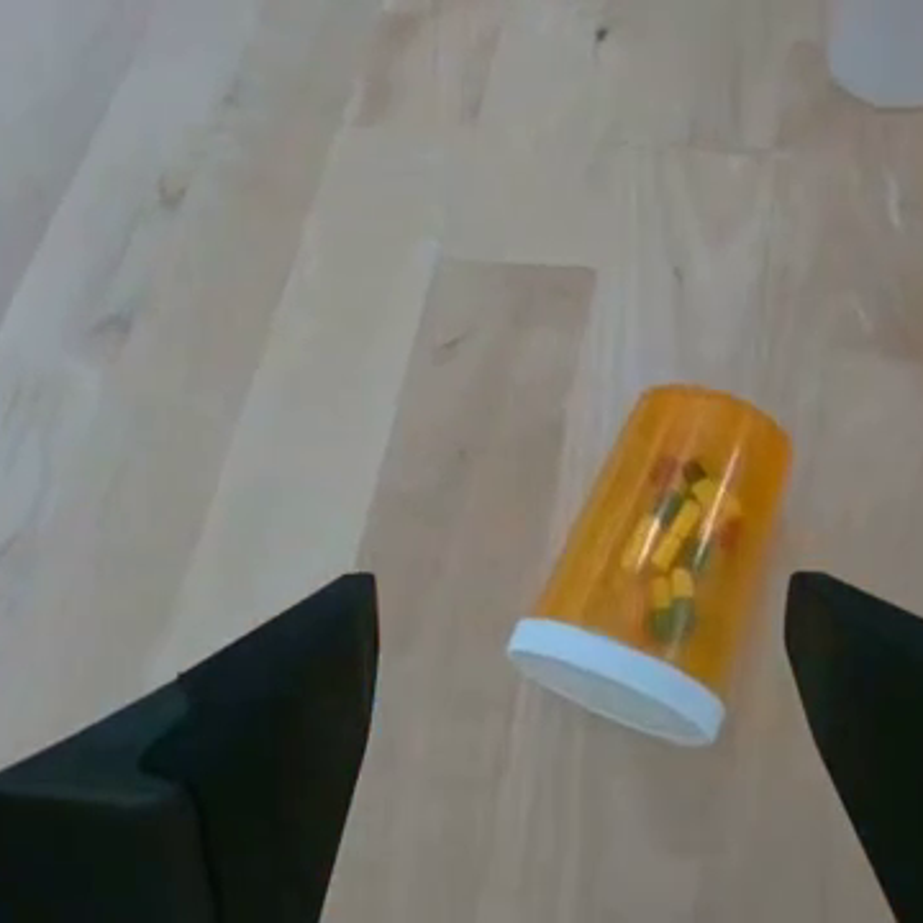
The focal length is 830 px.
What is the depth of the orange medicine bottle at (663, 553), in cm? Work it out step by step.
Physical size: about 4.1 cm
Endpoints: (580, 512), (752, 598)
Size in pixels = sqrt((752 - 580)^2 + (598 - 512)^2) = 192 px
Distance = focal length * physical size / size in pixels = 830 * 4.1 / 192 = 17.7 cm
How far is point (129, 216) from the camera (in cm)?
27.4
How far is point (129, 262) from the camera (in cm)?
26.6
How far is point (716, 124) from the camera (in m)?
0.249
